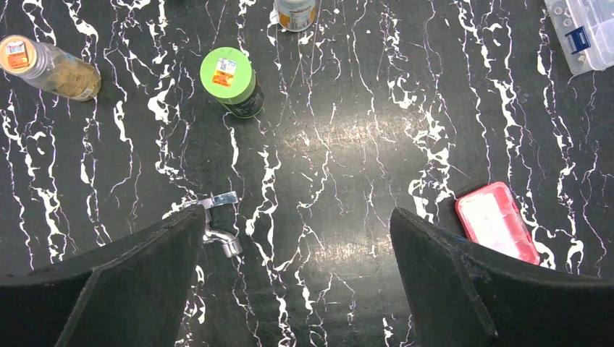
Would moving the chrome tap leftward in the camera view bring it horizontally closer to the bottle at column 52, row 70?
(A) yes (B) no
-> A
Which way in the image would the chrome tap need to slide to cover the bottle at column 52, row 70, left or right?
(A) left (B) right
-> A
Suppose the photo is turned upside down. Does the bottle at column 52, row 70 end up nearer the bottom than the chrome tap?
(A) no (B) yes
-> B
